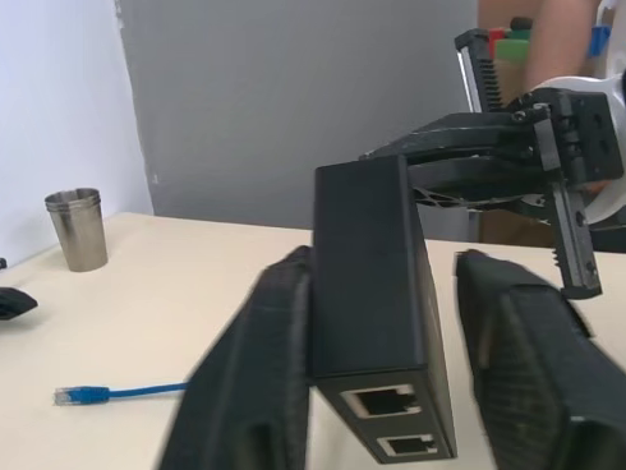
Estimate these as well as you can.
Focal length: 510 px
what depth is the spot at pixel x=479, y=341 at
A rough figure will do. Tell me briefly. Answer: Maybe 0.08m.
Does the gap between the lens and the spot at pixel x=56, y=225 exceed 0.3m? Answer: yes
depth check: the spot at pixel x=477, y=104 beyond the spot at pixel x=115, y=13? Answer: no
